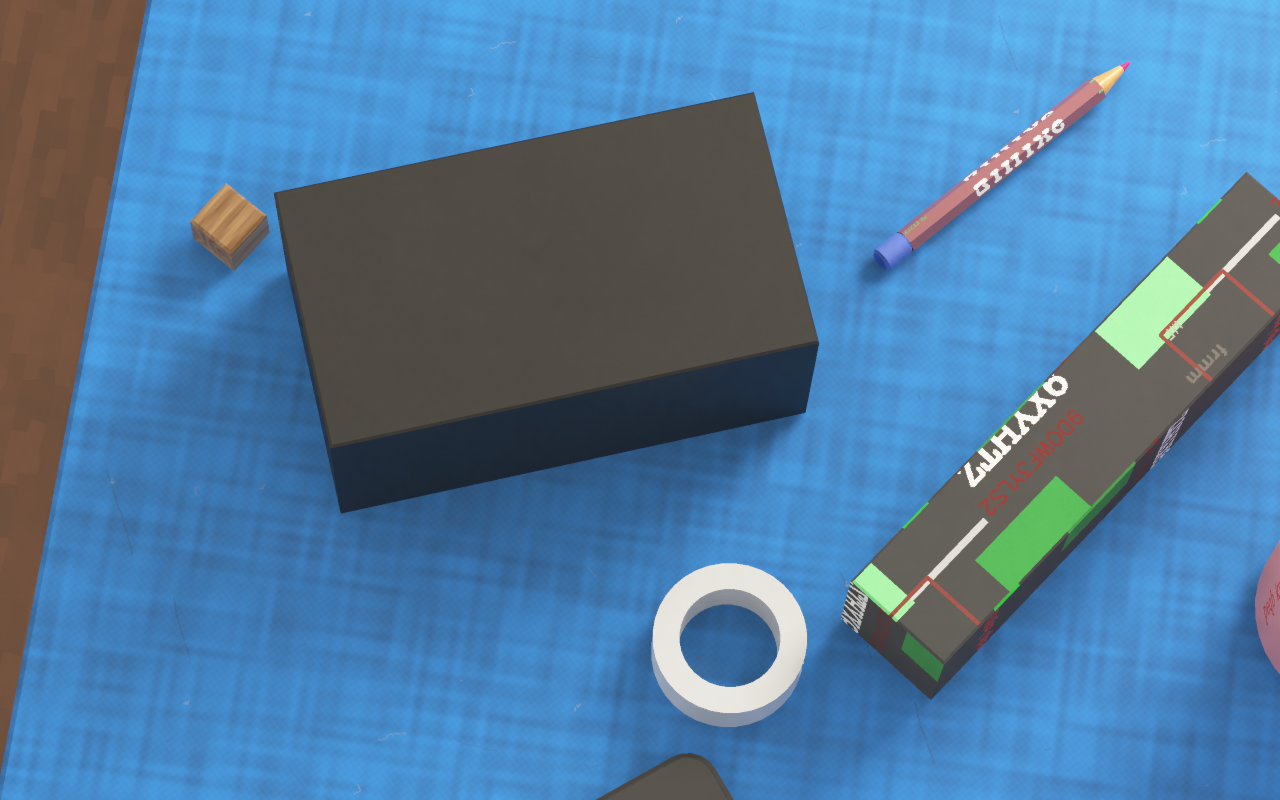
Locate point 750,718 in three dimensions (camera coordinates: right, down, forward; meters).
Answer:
(0.035, 0.101, 1.338)

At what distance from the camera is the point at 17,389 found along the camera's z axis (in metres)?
2.228

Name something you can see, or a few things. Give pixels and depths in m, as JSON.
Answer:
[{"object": "block", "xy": [229, 227], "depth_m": 1.374}]

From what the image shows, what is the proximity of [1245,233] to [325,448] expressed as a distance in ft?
0.997

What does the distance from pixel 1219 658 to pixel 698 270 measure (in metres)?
0.212

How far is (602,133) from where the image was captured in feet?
4.356

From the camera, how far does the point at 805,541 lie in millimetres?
1365

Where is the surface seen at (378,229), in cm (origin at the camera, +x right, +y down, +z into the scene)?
(-8.1, -5.3, 131.6)

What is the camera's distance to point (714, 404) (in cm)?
134.5

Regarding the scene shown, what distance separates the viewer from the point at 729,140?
1328 millimetres

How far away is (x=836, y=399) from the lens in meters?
1.379

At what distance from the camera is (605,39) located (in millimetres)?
1416

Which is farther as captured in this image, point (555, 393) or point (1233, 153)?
point (1233, 153)

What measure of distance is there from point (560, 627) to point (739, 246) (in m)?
0.138

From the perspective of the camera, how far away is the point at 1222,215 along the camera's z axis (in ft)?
4.434

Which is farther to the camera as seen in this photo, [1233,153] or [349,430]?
[1233,153]

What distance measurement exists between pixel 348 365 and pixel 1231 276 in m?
0.283
